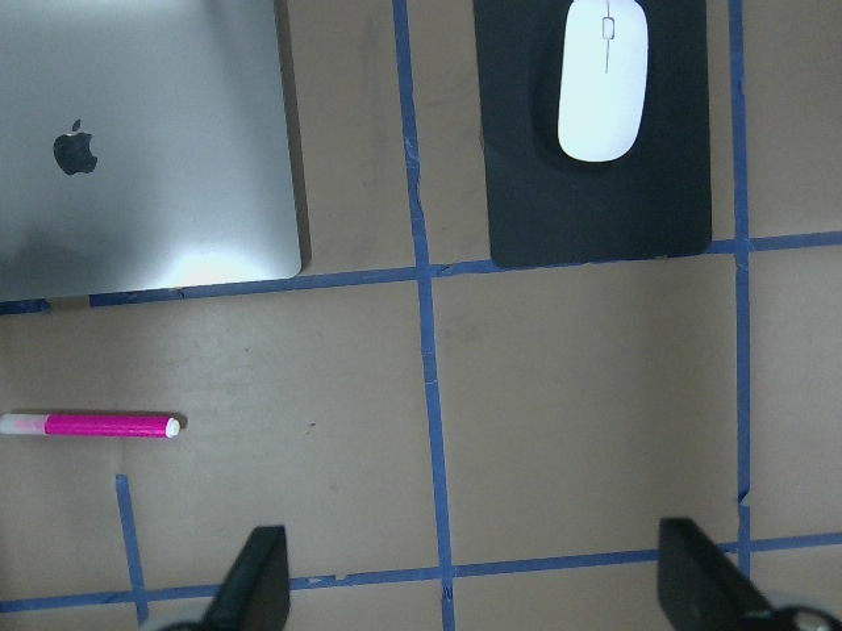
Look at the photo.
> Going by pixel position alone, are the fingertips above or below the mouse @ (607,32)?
below
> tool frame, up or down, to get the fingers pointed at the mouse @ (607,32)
up
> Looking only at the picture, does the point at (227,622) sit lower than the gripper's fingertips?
yes
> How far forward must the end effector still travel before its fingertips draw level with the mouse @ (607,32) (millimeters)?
281 mm
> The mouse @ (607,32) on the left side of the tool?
no
